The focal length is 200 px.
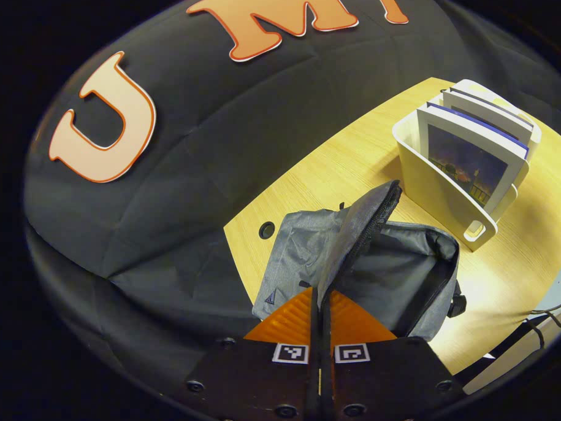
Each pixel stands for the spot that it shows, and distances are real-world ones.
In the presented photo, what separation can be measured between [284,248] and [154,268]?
49.9cm

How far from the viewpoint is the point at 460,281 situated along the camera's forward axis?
22.8 cm

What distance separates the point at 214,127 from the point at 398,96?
673mm

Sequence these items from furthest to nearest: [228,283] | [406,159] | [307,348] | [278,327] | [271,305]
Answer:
[228,283] → [271,305] → [406,159] → [278,327] → [307,348]

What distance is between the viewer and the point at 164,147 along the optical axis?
366mm

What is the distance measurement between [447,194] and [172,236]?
702mm

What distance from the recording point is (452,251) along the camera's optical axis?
223 millimetres

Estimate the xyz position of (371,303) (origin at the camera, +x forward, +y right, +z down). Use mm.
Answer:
(301, 163, 201)

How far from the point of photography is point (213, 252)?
0.69m

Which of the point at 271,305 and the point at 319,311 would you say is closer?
the point at 319,311

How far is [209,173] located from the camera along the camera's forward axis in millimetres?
484

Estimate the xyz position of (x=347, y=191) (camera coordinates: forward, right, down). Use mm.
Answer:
(476, 169, -57)

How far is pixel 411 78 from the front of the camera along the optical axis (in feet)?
1.57

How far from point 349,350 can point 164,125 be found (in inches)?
18.69

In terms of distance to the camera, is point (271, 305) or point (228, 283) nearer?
point (271, 305)

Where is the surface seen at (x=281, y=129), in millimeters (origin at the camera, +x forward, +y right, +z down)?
(482, -6, -243)

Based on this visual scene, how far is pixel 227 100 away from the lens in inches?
13.92

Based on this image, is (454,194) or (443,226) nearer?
(454,194)

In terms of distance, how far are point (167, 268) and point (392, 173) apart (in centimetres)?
79.1

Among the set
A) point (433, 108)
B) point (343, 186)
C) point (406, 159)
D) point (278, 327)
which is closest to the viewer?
point (278, 327)

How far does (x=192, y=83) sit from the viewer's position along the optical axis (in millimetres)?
283

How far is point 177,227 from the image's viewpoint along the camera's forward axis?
55.0 cm

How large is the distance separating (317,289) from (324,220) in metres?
0.32
